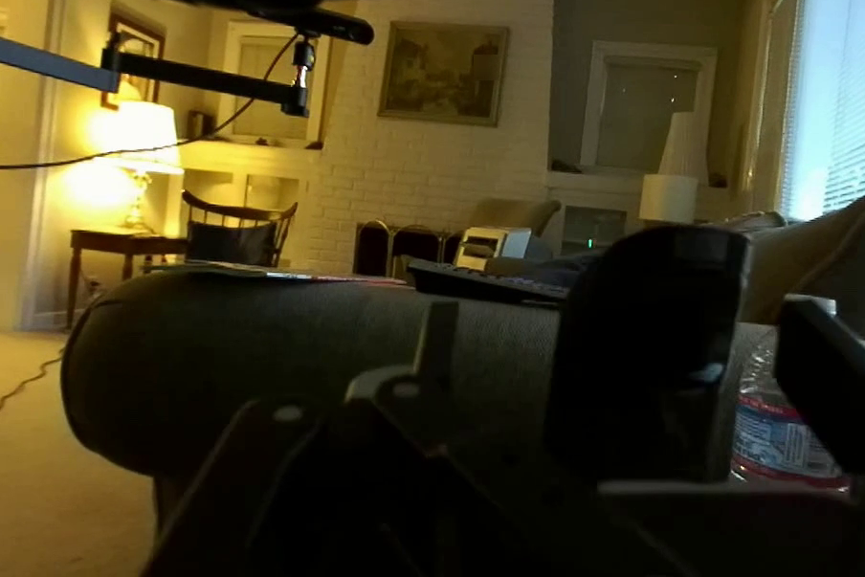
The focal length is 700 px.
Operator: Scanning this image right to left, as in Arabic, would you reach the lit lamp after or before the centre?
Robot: after
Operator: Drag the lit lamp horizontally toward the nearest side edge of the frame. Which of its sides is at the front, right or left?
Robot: left
